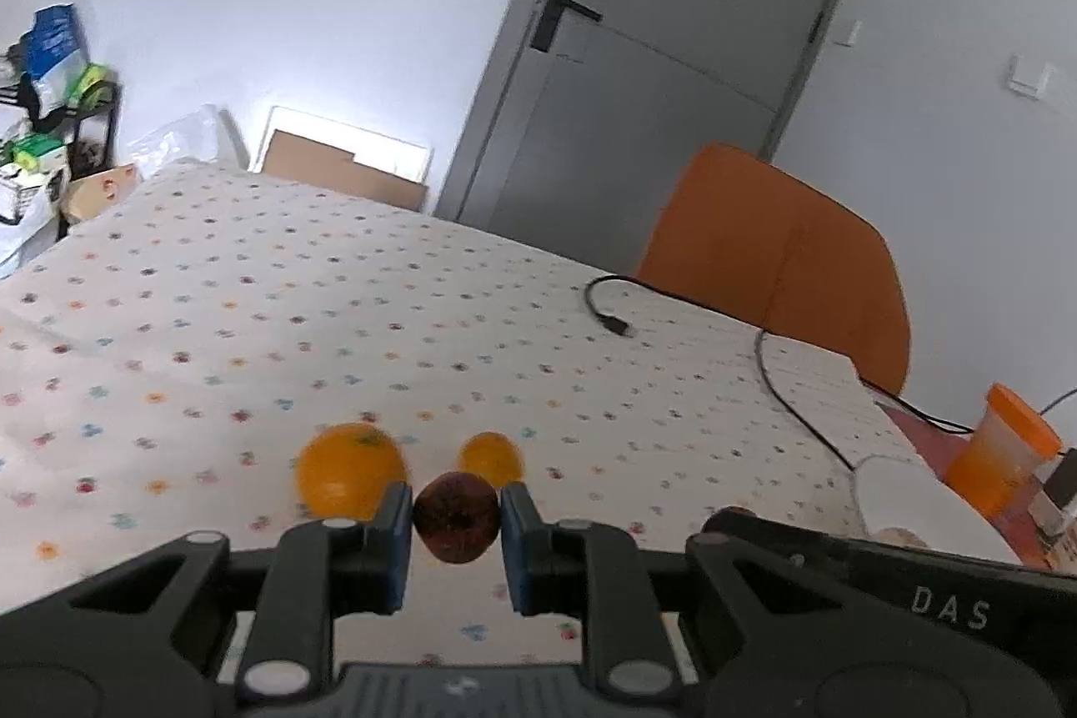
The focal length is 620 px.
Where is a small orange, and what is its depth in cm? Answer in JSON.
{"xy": [488, 456], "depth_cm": 25.2}
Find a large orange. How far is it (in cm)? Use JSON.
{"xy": [348, 464], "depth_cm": 20.2}
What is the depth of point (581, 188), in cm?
169.5
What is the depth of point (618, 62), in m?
1.520
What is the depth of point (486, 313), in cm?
39.6
